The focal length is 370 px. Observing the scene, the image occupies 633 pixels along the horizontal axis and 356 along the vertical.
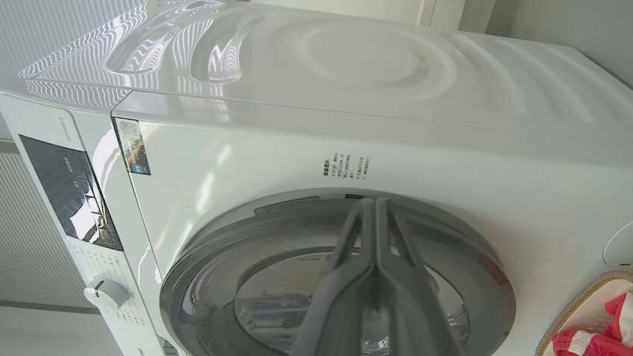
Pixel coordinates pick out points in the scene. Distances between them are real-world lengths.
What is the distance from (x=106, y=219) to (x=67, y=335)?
7.313 feet

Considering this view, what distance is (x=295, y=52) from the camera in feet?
1.885

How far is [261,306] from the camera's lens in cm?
57.6

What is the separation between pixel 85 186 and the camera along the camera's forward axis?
1.524ft

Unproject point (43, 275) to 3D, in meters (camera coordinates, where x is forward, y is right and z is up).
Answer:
(2.141, -1.480, -0.530)

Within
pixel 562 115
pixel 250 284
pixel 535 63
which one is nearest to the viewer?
pixel 562 115

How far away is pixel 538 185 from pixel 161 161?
16.71 inches

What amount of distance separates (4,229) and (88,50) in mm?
1936

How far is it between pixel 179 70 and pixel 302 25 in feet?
0.958

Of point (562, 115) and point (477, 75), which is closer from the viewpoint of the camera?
point (562, 115)

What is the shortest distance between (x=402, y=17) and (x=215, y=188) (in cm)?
110.5

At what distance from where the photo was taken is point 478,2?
1141 millimetres

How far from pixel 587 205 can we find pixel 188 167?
468 millimetres

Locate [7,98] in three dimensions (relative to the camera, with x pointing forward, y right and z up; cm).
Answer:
(41.8, -32.5, 8.4)

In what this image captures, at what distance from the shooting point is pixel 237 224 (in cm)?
43.0

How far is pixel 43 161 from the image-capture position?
1.484 ft

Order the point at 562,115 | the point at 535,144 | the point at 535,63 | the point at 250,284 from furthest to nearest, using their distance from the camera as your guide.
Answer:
the point at 535,63 > the point at 250,284 > the point at 562,115 > the point at 535,144

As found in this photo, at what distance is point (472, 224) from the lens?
43.5 cm

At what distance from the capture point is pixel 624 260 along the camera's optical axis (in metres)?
0.448

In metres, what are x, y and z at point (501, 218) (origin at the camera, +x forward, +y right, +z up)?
(0.425, 0.226, -0.050)

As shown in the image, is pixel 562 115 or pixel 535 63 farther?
pixel 535 63

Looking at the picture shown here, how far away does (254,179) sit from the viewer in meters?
0.429

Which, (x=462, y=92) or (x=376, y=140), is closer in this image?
(x=376, y=140)
